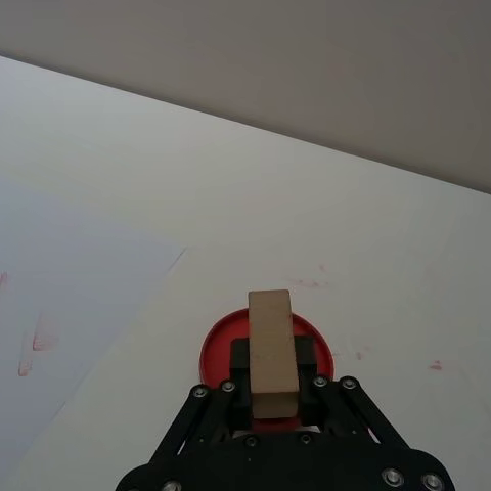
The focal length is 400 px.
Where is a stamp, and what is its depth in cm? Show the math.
Pixel: (272, 353)
Endpoints: (269, 291), (276, 418)
Apparent span = √((276 − 269)² + (418 − 291)²) = 127 px
Real span ≈ 5.2 cm
Distance = focal length × real span ÷ apparent span = 400 × 5.2 ÷ 127 = 16.4 cm
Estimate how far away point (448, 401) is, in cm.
21.9
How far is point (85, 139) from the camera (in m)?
0.35
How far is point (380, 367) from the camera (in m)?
0.23
